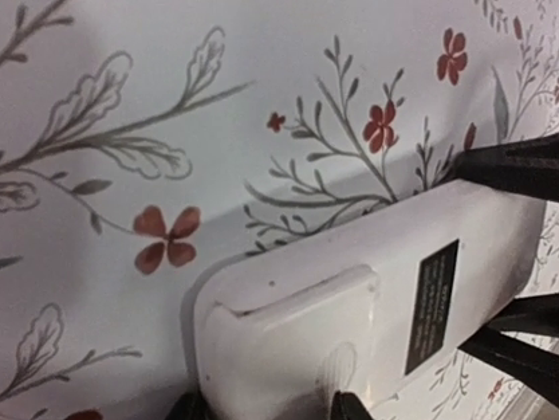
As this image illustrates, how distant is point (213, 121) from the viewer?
0.079 m

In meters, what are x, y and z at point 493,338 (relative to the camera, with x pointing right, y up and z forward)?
(0.072, -0.044, 0.139)

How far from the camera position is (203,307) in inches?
3.34

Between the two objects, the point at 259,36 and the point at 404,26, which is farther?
the point at 404,26

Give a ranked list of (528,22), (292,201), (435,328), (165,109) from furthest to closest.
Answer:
(528,22)
(435,328)
(292,201)
(165,109)

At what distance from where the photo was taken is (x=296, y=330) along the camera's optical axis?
84mm

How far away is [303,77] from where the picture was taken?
0.088m

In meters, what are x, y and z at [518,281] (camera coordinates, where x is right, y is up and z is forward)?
(0.086, -0.027, 0.148)

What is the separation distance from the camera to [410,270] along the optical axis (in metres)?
0.101

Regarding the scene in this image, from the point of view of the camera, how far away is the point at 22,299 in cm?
6.6

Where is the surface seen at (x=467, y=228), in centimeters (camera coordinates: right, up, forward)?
(4.9, -0.5, 11.2)

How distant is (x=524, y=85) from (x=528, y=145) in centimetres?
4.3

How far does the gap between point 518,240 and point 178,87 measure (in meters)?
0.119

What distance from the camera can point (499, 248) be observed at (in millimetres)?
129

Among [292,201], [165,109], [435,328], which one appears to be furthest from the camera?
[435,328]

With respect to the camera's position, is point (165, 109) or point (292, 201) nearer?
point (165, 109)

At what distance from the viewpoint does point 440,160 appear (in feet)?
0.422

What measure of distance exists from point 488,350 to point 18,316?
13.5 centimetres

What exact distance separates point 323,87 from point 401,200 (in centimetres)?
4.4

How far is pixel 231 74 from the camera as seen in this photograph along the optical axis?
0.078 m

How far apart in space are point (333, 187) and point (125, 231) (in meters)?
0.048

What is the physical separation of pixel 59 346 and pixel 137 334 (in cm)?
1.5

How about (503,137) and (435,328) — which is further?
(503,137)
